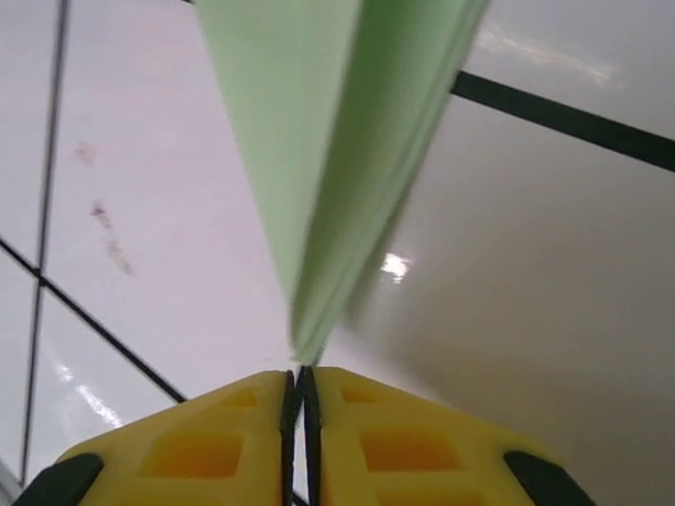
offset to the folded paper @ 317,63, gripper frame: 0.3 cm right / 4.8 cm up / 3.5 cm forward
